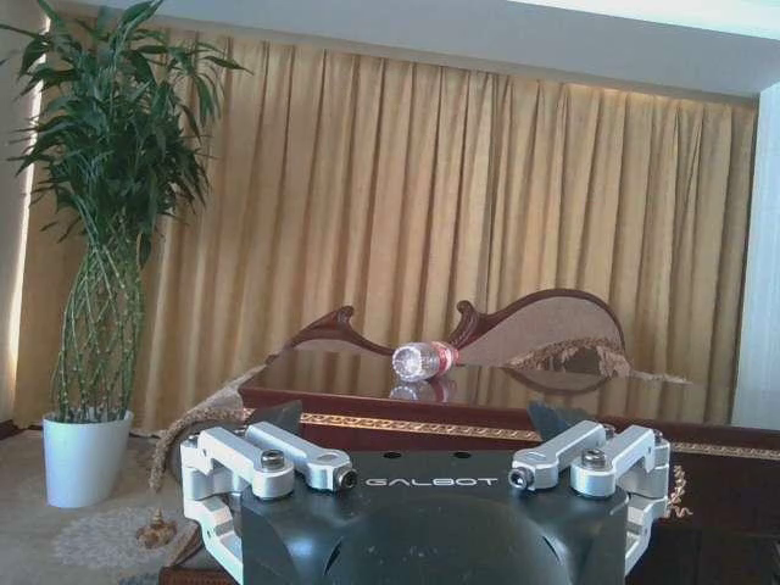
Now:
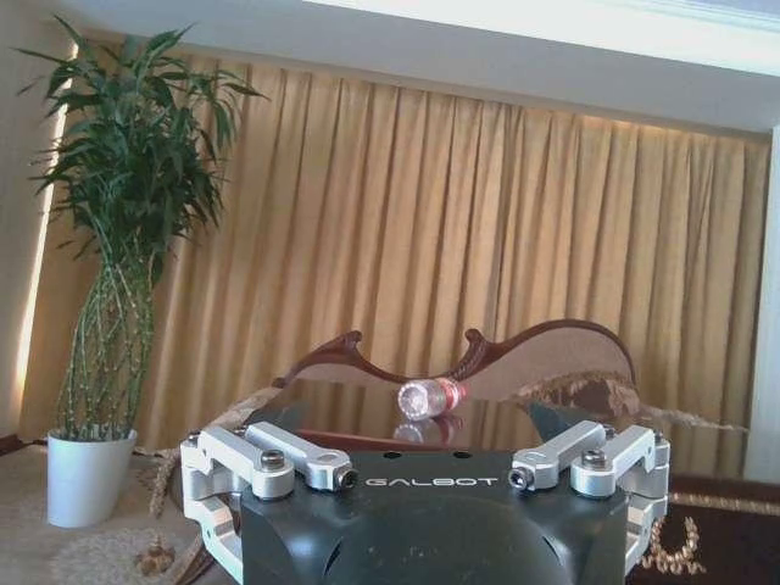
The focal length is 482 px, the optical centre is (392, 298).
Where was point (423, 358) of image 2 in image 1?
[416, 332]
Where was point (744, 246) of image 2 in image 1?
[731, 213]
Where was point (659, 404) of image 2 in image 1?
[649, 369]
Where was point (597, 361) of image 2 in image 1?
[588, 328]
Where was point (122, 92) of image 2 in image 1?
[99, 66]
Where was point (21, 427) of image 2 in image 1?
[16, 412]
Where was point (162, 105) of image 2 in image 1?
[141, 80]
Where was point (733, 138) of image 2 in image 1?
[720, 103]
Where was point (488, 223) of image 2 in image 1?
[477, 195]
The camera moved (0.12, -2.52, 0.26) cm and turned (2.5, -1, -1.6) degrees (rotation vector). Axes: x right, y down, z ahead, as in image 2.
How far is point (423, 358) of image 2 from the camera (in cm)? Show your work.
In image 1: (416, 332)
Lens distortion: small
Corrected for the turn = (416, 332) rotated by (-2.5, 1, 1.6) degrees = (423, 354)
Parallax in y = 354 − 358 = -4 px, too small to triangulate
Depth by eye ≈ 279.4 cm
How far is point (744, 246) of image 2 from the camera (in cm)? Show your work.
In image 1: (731, 213)
Lens distortion: small
Corrected for the turn = (731, 213) rotated by (-2.5, 1, 1.6) degrees = (743, 243)
Parallax in y = 243 − 246 = -3 px, too small to triangulate
Depth by eye ≈ 293.9 cm
